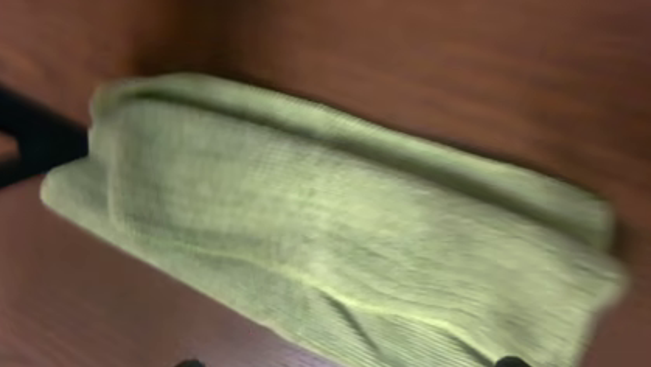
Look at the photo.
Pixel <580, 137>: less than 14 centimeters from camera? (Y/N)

N

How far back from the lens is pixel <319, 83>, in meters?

0.295 meters

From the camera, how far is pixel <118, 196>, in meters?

0.308 meters

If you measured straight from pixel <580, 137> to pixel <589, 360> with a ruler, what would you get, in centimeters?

10.6 centimeters

